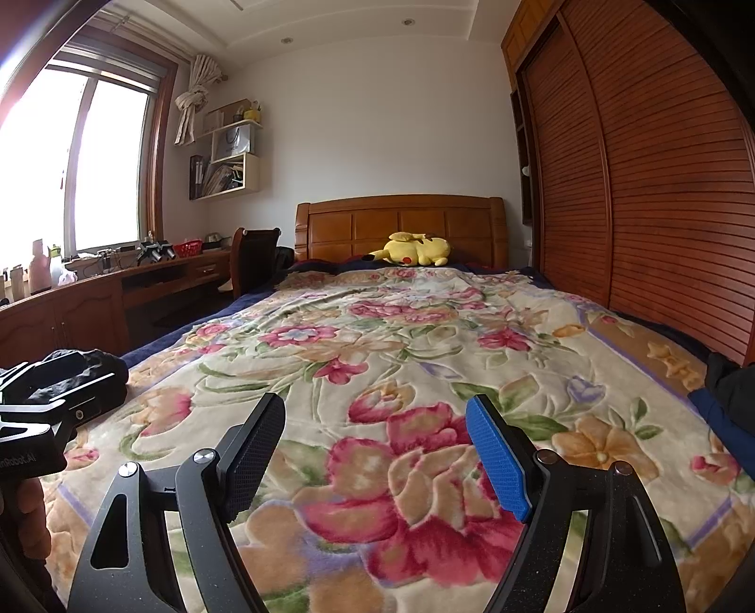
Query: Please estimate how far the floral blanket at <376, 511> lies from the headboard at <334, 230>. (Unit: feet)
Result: about 6.0 ft
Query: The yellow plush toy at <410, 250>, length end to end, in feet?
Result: about 1.2 ft
